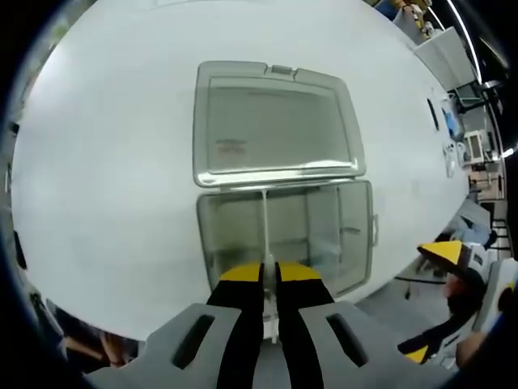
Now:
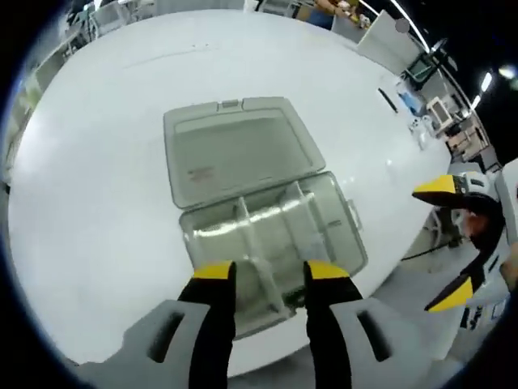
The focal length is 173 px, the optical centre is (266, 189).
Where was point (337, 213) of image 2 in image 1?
[360, 222]
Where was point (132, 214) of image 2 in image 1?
[142, 172]
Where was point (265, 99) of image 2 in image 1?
[322, 75]
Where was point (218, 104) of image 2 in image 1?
[267, 66]
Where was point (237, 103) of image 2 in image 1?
[290, 71]
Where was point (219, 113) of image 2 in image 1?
[266, 77]
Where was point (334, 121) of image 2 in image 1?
[381, 119]
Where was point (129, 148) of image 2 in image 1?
[151, 95]
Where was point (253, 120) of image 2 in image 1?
[302, 94]
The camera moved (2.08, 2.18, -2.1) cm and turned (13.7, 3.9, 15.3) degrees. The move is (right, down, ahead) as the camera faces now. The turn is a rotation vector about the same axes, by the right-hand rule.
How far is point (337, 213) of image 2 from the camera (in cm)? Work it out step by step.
Same point in image 1: (360, 222)
Lens distortion: too large to triangulate
Estimated depth ≈ 18.3 cm
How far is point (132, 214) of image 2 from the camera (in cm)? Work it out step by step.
Same point in image 1: (142, 172)
Lens distortion: too large to triangulate
Estimated depth ≈ 14.9 cm
